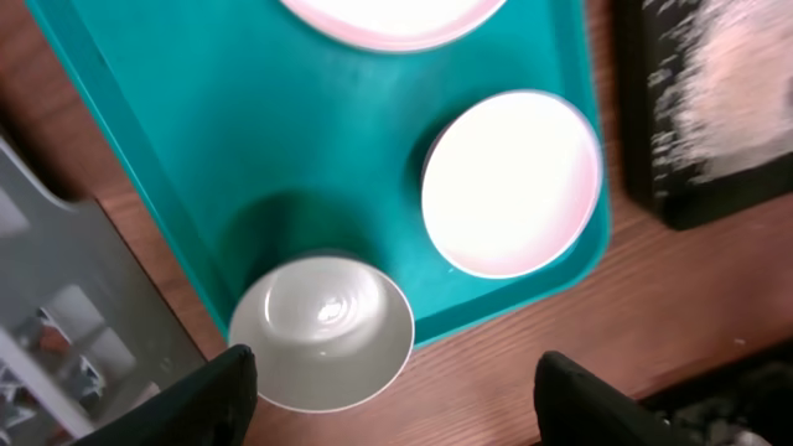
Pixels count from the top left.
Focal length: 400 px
[INFO] alignment offset from the gripper's centerline to the tray near column 270, row 125: Left by 8.2 centimetres, up by 1.4 centimetres
[INFO] lateral correction for the bowl near column 324, row 316: Left
